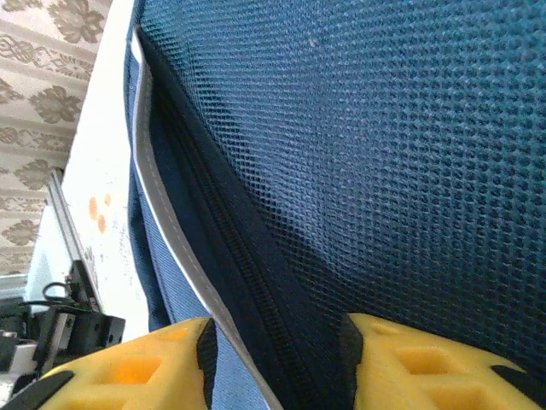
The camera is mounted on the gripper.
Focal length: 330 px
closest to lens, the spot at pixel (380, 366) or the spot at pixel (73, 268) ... the spot at pixel (380, 366)
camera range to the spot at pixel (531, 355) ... 6.6 cm
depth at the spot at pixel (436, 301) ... 7.6 cm
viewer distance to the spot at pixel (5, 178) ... 57.4 cm
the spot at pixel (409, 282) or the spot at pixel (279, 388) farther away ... the spot at pixel (279, 388)
